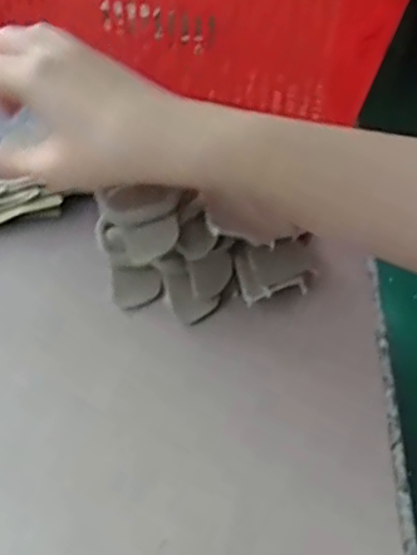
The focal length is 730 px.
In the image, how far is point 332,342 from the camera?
446 millimetres

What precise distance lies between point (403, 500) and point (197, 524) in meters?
0.106

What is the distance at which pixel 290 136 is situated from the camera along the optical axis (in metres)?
0.377

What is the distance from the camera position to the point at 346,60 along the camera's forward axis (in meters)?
0.506

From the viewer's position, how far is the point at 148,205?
41.1 centimetres

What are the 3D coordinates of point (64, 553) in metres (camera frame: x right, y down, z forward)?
(-0.068, 0.128, 0.345)

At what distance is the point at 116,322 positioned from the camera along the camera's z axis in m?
0.443

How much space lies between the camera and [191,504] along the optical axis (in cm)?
37.1

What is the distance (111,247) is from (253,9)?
18.7 cm

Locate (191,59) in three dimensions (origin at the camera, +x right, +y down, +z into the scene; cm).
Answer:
(-1.3, -16.3, 53.7)

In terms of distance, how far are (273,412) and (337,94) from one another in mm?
248

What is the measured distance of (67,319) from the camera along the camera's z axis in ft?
1.436

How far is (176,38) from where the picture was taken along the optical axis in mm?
526

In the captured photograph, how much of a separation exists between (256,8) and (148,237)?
18.3 centimetres

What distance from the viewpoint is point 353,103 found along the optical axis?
0.543m

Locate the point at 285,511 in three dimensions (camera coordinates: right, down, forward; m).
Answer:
(0.039, 0.118, 0.379)

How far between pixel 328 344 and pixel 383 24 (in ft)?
0.686

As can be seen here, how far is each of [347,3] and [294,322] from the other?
204 mm
